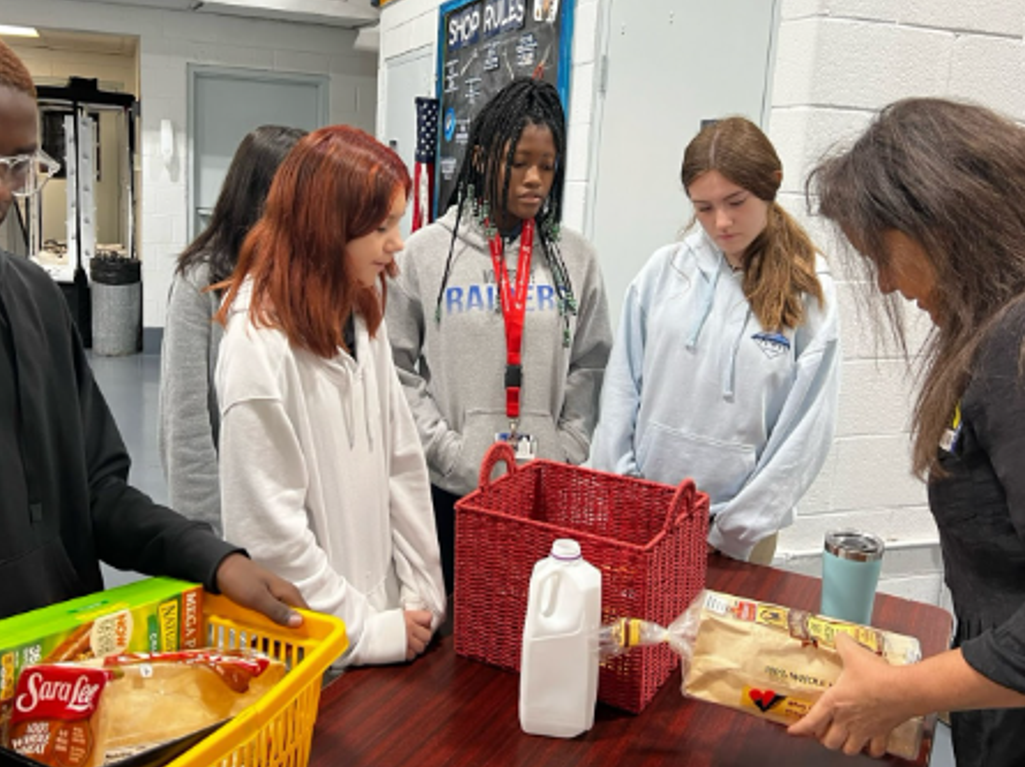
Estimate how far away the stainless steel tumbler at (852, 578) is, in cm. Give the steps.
Edges: (852, 530), (852, 622)
Real size ≈ 12.9 cm
Size in the image = 622 − 530 = 92 px
Focal length ≈ 890 px
Distance from the camera = focal length × real size / size in the image = 890 × 12.9 / 92 = 124.8 cm
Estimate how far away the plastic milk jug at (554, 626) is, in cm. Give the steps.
Edges: (564, 538), (556, 737)
Real size ≈ 22.7 cm
Size in the image = √((564 − 556)² + (737 − 538)²) = 199 px
Distance from the camera = focal length × real size / size in the image = 890 × 22.7 / 199 = 101.5 cm
